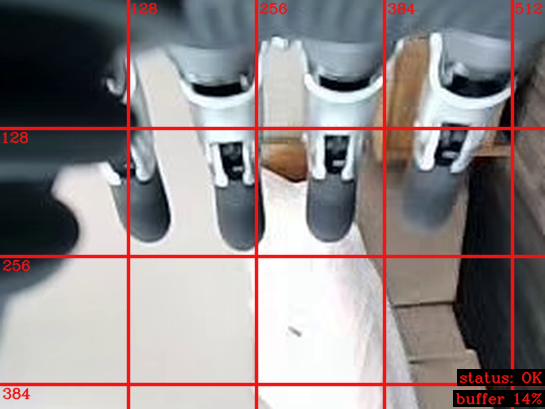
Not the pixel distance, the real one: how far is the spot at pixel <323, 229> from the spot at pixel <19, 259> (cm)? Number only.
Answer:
14.6
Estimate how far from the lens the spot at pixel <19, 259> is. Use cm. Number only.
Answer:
6.1
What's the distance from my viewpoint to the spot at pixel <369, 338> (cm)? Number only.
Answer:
110.4
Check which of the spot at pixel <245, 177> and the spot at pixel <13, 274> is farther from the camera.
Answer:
spot at pixel <245, 177>
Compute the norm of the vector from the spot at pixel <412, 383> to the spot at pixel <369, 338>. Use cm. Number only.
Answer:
11.1
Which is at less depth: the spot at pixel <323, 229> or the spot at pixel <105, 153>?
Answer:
spot at pixel <105, 153>
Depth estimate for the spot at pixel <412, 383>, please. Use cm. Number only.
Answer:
103.7
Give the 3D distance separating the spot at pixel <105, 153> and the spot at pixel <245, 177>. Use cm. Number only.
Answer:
10.0
